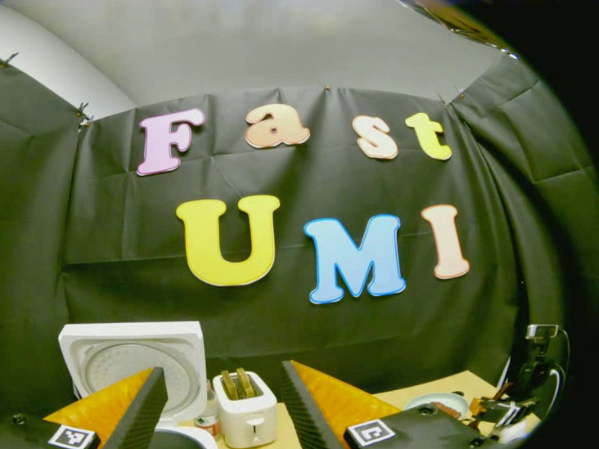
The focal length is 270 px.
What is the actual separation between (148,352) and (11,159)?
943 mm

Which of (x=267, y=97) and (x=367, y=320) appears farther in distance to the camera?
(x=267, y=97)

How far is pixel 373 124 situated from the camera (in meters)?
1.072

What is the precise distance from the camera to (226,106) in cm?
104.7

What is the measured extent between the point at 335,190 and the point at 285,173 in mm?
199

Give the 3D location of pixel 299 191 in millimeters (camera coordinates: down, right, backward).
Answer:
(-134, 5, -946)

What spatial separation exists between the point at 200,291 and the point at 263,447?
1.983ft

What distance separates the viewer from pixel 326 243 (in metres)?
0.916

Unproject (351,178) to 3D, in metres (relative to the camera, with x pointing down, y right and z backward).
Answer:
(-0.199, 0.207, -0.988)

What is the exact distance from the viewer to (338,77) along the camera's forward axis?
240.1cm

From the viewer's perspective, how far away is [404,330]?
859 mm

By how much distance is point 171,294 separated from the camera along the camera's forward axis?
0.776m

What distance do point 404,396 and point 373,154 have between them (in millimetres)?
1001

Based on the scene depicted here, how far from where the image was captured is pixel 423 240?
95.3 cm

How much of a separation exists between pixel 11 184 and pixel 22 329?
0.601m

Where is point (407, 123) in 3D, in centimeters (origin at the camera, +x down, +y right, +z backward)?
(-55.2, 56.0, -111.4)

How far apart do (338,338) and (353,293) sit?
0.185 meters

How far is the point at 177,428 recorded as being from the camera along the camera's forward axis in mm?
316

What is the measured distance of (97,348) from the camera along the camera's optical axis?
10.73 inches

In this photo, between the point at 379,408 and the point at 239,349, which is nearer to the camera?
the point at 379,408

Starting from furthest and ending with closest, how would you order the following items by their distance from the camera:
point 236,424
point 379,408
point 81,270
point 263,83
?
point 263,83
point 81,270
point 236,424
point 379,408

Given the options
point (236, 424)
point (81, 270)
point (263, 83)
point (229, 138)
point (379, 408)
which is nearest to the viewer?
point (379, 408)

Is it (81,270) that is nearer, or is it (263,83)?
(81,270)
